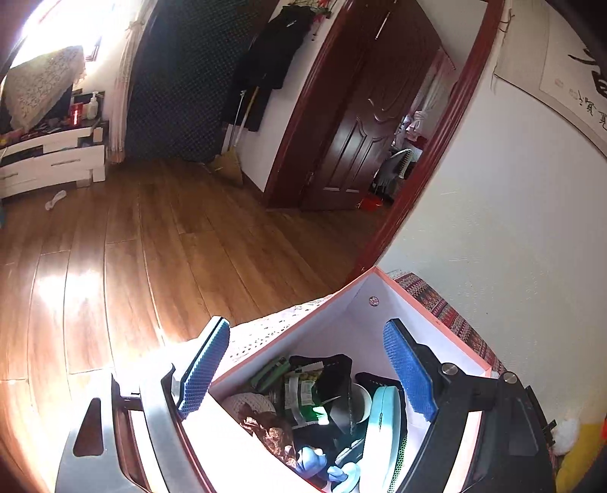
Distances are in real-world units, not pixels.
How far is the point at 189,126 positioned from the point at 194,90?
0.321 metres

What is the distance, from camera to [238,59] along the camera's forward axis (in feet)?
4.425

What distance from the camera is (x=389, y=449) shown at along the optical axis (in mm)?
189

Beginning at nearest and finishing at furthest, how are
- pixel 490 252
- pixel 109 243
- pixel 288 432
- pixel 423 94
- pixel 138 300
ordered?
pixel 288 432, pixel 490 252, pixel 138 300, pixel 109 243, pixel 423 94

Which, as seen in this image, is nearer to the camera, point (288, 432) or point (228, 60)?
point (288, 432)

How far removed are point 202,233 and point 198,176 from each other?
2.424 ft

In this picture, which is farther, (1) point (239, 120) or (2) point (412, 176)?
(1) point (239, 120)

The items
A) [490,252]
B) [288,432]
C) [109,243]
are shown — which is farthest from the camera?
[109,243]

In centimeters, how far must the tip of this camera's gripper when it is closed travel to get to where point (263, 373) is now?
18.4

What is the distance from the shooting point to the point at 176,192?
136.9 centimetres

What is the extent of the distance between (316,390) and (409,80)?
212.6cm

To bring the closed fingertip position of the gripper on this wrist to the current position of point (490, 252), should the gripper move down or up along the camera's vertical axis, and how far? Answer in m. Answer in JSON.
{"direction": "up", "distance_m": 0.048}

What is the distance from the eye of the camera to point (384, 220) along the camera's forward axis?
0.933 metres

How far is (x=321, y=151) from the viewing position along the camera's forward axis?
4.885ft

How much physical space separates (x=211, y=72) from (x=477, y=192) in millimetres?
1979

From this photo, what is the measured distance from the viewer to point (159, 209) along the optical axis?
3.860ft

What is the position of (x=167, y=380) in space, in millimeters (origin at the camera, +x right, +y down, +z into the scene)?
(-48, 44, 65)

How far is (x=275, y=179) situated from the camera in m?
1.468

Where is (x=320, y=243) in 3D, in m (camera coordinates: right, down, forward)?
(0.107, -0.086, 1.517)

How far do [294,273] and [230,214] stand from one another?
0.568 m

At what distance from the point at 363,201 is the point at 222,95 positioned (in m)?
1.685

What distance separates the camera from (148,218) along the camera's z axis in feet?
3.564

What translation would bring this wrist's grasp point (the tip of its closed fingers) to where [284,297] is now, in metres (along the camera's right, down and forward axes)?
(-0.086, 0.148, 0.918)

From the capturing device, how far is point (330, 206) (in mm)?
1945

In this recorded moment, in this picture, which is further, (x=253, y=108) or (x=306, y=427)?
(x=253, y=108)

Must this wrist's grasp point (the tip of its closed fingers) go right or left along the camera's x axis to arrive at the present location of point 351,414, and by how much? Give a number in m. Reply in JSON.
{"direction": "right", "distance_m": 0.060}

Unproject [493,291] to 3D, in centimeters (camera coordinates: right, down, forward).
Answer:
(66.7, 12.1, 62.1)
